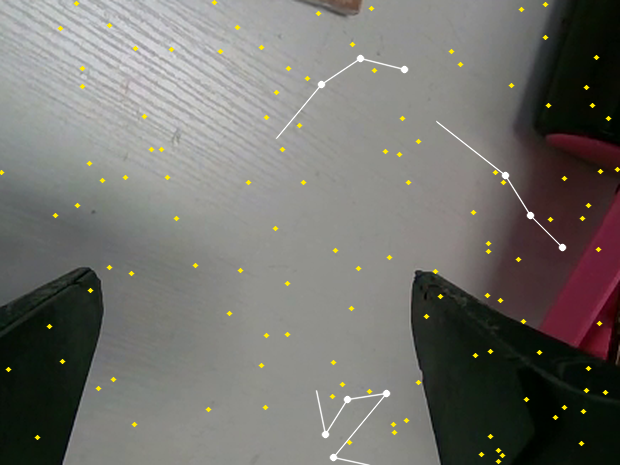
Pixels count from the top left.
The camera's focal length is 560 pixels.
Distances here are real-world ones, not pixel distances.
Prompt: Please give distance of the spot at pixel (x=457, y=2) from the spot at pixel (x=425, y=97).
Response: 56 mm

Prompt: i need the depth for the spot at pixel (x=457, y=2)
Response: 319 mm

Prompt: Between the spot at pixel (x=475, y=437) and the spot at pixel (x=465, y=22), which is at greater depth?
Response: the spot at pixel (x=465, y=22)

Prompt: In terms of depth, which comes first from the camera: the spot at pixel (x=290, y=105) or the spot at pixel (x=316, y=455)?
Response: the spot at pixel (x=290, y=105)

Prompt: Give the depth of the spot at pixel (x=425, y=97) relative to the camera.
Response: 324 mm

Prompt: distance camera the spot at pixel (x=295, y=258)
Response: 308 mm

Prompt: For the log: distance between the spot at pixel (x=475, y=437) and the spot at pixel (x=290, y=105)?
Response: 213 mm

